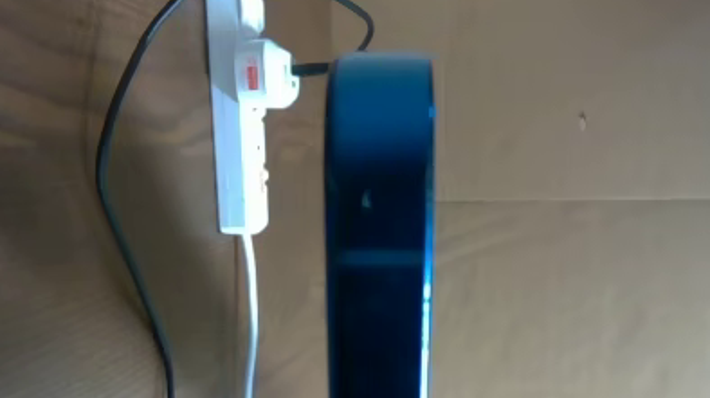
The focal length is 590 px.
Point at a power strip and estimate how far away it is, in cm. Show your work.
Pixel: (251, 63)
Edges: (211, 103), (295, 98)
Size in pixels = sqrt((295 - 211)^2 + (103 - 98)^2) = 84 px
Actual size ≈ 6.7 cm
Depth = focal length * actual size / size in pixels = 590 * 6.7 / 84 = 47.1 cm
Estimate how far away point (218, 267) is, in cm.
48.0
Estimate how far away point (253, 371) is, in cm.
56.6
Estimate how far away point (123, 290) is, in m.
0.347
